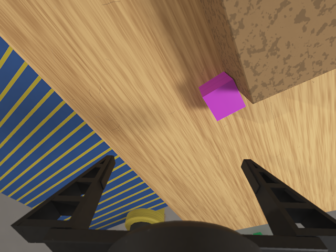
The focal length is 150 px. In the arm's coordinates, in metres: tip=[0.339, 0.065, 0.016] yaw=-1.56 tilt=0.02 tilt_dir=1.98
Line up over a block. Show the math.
Block: at (221, 96)
Spot straight below the gripper: (177, 113)
Error right in the image ~ 0.044 m
Error up in the image ~ 0.039 m
Image right, in the arm's axes = (cos(yaw), sin(yaw)) = (cos(-1.56), sin(-1.56)) = (0.011, -1.000)
Image up, in the arm's axes = (-sin(yaw), cos(yaw)) = (1.000, 0.011)
Move = error right * image right + error up * image up = 0.044 * (0.011, -1.000) + 0.039 * (1.000, 0.011) = (0.039, -0.044) m
New position = tip + move = (0.339, 0.065) + (0.039, -0.044) = (0.378, 0.021) m
Distance to move = sqrt(0.039**2 + (-0.044)**2) = 0.059 m
Lined up before moving (within 0.02 m)? 0.059 >= 0.02, so no
